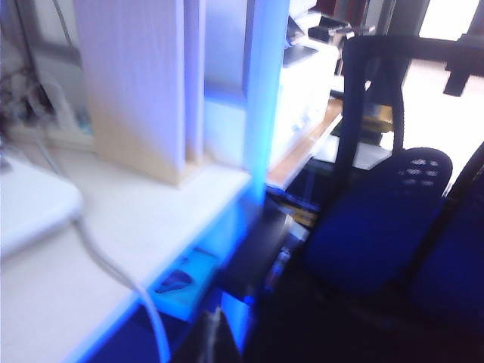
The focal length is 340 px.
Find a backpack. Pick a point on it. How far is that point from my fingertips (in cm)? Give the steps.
Where the fingertips would meet: at (214, 320), depth ≈ 9.5 cm
Backpack: at (378, 218), depth ≈ 72.1 cm
Ahead = object depth - fingertip depth = 72.1 - 9.5 = 62.6 cm
Right of the fingertips ≈ 28.2 cm
Down from the fingertips ≈ 3.9 cm
Total distance = sqrt(ahead^2 + right^2 + down^2) = sqrt(62.6^2 + 28.2^2 + 3.9^2) = 68.8 cm
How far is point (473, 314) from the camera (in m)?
0.709
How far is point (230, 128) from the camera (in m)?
0.664
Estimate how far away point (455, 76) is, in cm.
80.1
